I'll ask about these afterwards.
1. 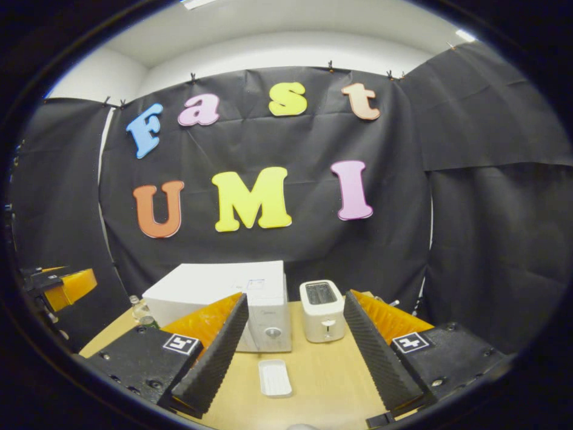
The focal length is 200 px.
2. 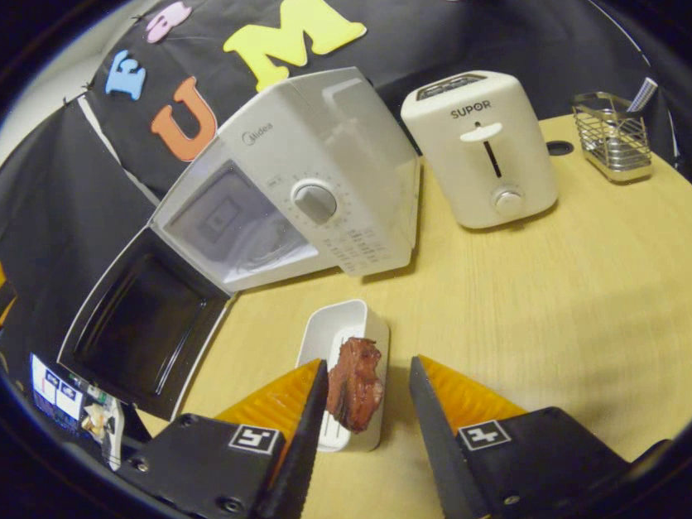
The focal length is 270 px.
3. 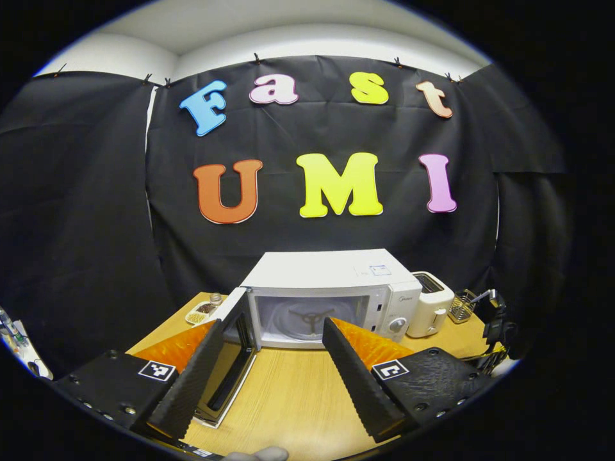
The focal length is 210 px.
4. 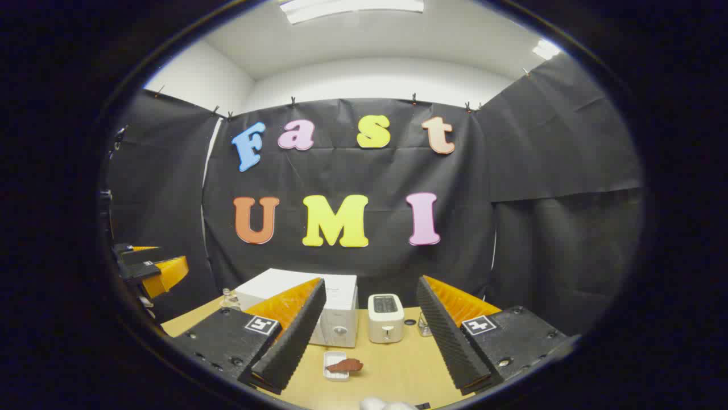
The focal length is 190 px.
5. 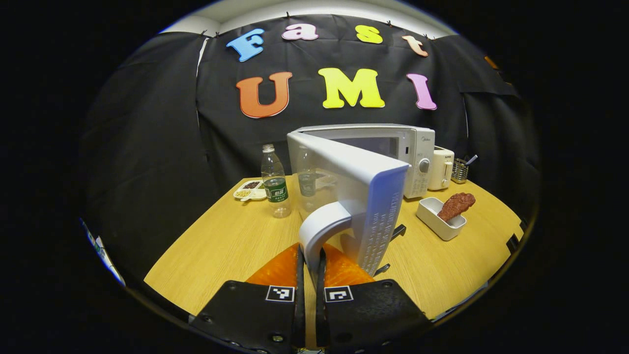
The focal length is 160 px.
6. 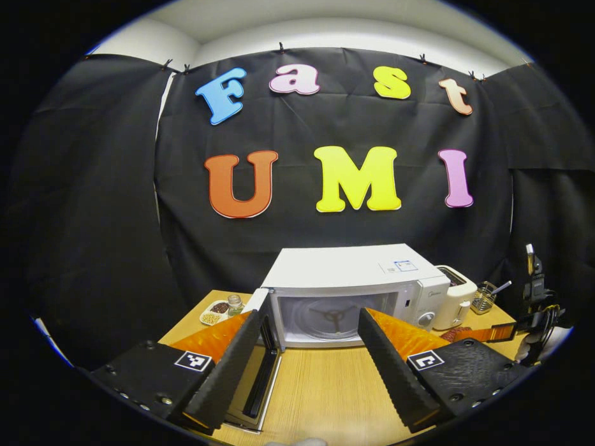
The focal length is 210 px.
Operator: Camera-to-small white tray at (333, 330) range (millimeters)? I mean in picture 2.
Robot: 265
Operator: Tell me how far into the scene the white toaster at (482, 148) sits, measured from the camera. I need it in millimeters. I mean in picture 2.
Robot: 188
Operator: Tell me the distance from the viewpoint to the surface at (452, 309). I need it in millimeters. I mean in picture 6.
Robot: 363
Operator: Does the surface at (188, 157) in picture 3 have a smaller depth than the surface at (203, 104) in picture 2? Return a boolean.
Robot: false
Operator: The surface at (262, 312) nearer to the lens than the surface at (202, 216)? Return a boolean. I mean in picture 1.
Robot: true
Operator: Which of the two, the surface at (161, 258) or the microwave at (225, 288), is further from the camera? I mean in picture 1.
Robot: surface at (161, 258)
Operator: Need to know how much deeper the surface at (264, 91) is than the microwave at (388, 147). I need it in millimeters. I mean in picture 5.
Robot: 229
